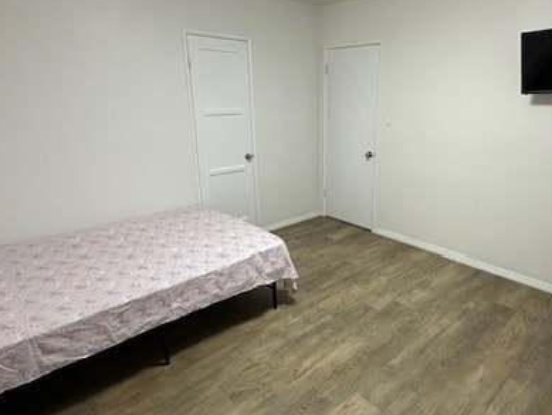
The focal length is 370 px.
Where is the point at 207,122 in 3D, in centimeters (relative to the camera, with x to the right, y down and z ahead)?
(-61, -81, 367)

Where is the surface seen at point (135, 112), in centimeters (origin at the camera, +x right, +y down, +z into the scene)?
(-111, -78, 326)

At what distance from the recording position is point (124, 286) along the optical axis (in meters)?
2.30

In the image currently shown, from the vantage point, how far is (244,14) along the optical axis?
3.64m

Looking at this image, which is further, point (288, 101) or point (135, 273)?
point (288, 101)

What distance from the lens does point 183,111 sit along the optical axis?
3.50 meters

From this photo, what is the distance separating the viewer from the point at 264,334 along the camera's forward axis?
2581 mm

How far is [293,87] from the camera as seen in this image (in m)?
4.18

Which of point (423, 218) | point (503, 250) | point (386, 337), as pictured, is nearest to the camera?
point (386, 337)

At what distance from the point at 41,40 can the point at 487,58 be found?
3310 mm

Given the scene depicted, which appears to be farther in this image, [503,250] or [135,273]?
[503,250]

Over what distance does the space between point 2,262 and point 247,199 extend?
6.84 feet

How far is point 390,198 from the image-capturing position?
3923mm

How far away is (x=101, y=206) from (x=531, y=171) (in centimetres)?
348

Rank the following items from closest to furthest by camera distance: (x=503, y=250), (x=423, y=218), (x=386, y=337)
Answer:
(x=386, y=337)
(x=503, y=250)
(x=423, y=218)

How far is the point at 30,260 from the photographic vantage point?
269 cm

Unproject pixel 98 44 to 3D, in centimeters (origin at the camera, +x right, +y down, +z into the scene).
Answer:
(-129, -122, 300)

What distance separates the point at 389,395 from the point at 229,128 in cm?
280

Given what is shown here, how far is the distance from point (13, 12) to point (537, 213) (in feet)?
13.2

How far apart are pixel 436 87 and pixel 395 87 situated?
463 mm

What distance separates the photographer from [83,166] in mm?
3107

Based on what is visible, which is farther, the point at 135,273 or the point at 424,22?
the point at 424,22

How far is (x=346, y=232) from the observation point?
168 inches
